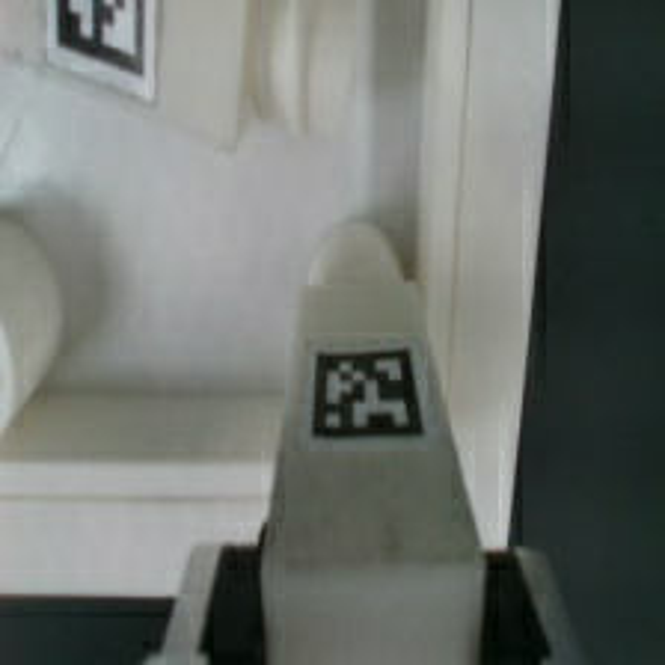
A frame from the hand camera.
Distance, the surface at (420, 146) to the surface at (37, 280)?
119 mm
Of the surface at (96, 182) and the surface at (446, 155), which lies nearer to the camera?
the surface at (446, 155)
How far is the surface at (420, 146) from where the picture was taken?
142 mm
How far is the surface at (105, 292) from where the picture was taken?
150 mm
